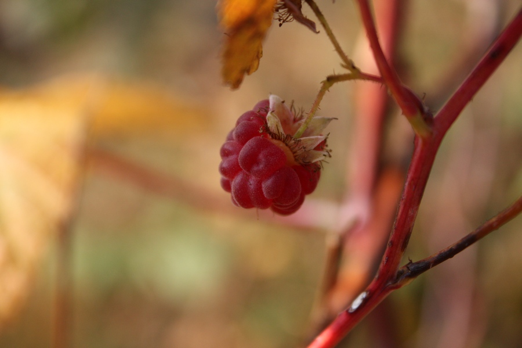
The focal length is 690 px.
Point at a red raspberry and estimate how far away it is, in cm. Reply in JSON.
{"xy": [271, 158], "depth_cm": 9.4}
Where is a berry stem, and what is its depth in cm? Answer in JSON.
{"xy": [326, 88], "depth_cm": 8.7}
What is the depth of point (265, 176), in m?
0.094
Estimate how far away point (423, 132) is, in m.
0.084
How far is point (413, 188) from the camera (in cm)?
8.5
